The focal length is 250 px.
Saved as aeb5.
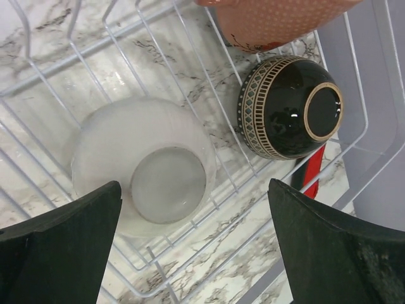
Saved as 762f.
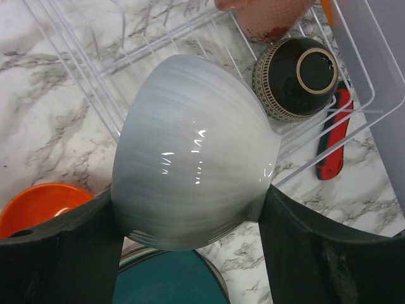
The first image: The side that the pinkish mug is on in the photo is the right.
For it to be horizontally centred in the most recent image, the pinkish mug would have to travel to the left.
